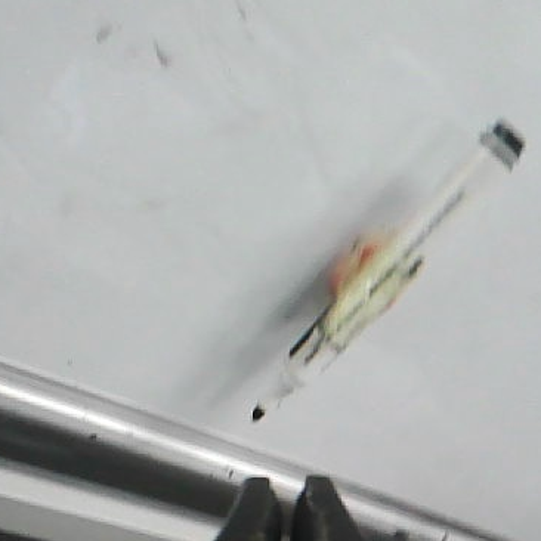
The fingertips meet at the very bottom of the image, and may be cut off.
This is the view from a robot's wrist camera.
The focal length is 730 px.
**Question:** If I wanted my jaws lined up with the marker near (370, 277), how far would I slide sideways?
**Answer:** 30 millimetres to the right.

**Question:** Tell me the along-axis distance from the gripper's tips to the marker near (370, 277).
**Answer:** 146 millimetres.

